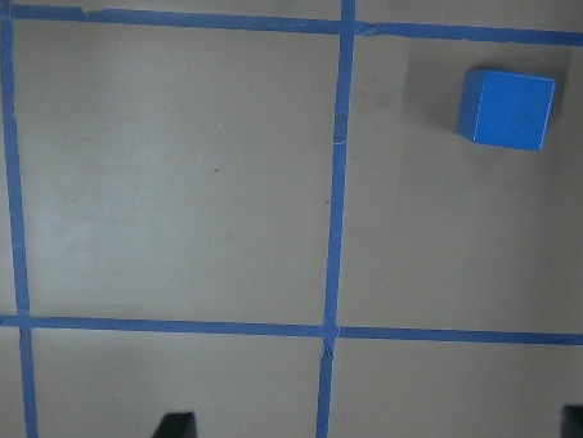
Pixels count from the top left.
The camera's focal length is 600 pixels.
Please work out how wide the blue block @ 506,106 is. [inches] Looks like 2.4 in.
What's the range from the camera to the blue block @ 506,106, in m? Approximately 0.405 m.
